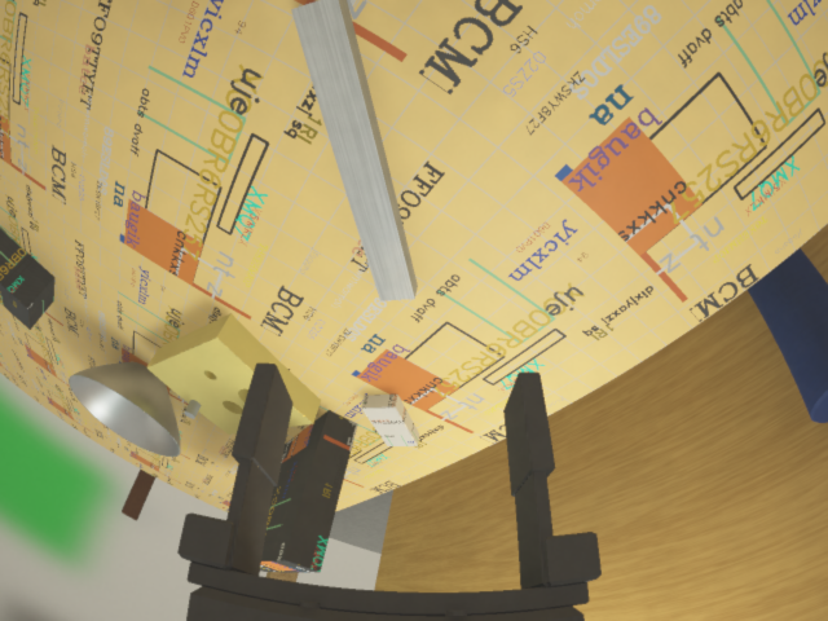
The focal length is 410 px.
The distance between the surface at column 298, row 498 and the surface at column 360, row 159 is 26 centimetres.
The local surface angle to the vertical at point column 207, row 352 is 90 deg.
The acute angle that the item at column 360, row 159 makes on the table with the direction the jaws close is 78 deg.
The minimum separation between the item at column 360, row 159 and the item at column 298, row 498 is 16 centimetres.
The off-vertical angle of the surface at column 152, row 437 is 34 deg.
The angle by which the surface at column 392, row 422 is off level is 0 deg.
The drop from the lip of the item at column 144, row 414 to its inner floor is 5 centimetres.
